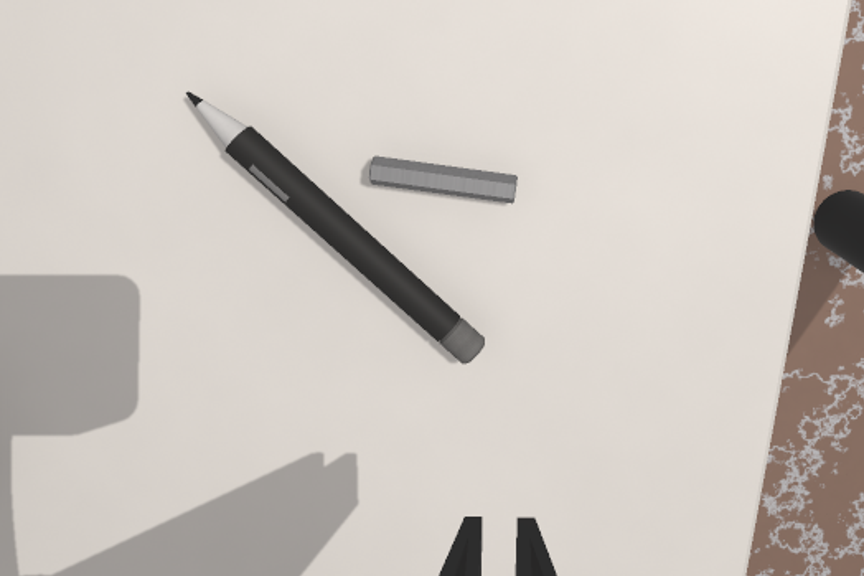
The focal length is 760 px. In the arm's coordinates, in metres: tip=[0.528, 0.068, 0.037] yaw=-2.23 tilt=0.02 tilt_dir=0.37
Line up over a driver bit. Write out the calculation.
Driver bit: pixel (442, 179)
Where the gripper would land: (509, 360)
Offset right in the picture: about -0.020 m
Offset up in the picture: about 0.059 m
Picture right, in the arm's axes = (cos(yaw), sin(yaw)) = (cos(-2.23), sin(-2.23)) = (-0.612, -0.790)
Picture up, in the arm's axes = (-sin(yaw), cos(yaw)) = (0.790, -0.612)
Move = offset right * picture right + offset up * picture up = -0.020 * (-0.612, -0.790) + 0.059 * (0.790, -0.612) = (0.059, -0.020) m
Goal = tip + move = (0.528, 0.068) + (0.059, -0.020) = (0.587, 0.048) m
Distance to move = sqrt(0.059^2 + (-0.020)^2) = 0.062 m
Lined up before the move (within 0.02 m)? 0.062 >= 0.02, so no
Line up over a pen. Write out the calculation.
Pen: pixel (342, 233)
Where the gripper would land: (509, 360)
Offset right in the picture: about -0.049 m
Offset up in the picture: about 0.042 m
Picture right, in the arm's axes = (cos(yaw), sin(yaw)) = (cos(-2.23), sin(-2.23)) = (-0.612, -0.790)
Picture up, in the arm's axes = (-sin(yaw), cos(yaw)) = (0.790, -0.612)
Move = offset right * picture right + offset up * picture up = -0.049 * (-0.612, -0.790) + 0.042 * (0.790, -0.612) = (0.063, 0.013) m
Goal = tip + move = (0.528, 0.068) + (0.063, 0.013) = (0.591, 0.081) m
Distance to move = sqrt(0.063^2 + 0.013^2) = 0.064 m
Lined up before the move (within 0.02 m)? 0.064 >= 0.02, so no
